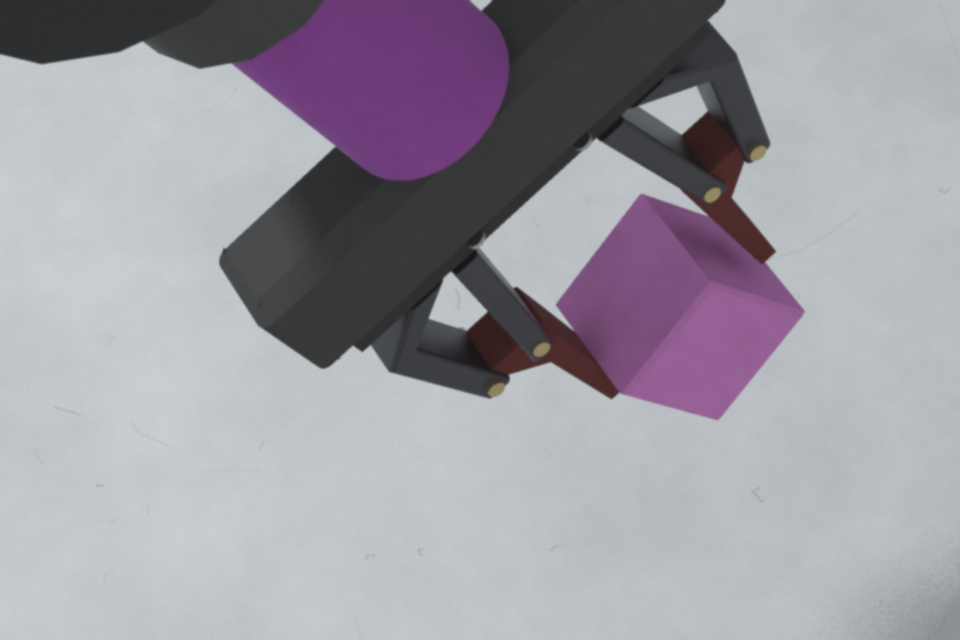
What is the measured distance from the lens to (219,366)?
1012mm

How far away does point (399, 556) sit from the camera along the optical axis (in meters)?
0.979

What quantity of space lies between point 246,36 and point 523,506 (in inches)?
14.29

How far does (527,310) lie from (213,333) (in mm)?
258

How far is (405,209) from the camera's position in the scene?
725mm

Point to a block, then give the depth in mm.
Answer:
(678, 309), 793 mm

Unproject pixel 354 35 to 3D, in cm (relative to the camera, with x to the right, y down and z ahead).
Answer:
(-2.6, -6.0, 67.0)

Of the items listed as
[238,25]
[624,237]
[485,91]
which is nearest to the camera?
[238,25]

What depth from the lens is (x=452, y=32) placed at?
0.693 meters

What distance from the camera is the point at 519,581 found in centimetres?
97.4

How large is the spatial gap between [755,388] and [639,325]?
210 mm

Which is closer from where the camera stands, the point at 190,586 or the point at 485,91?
the point at 485,91

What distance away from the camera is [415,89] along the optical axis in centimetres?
68.9

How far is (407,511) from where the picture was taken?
0.986 m

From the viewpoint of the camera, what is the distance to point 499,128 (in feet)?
2.367

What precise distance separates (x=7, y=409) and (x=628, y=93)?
0.331m

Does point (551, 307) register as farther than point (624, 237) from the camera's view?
Yes

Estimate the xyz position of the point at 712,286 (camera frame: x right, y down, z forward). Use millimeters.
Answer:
(57, -8, 788)
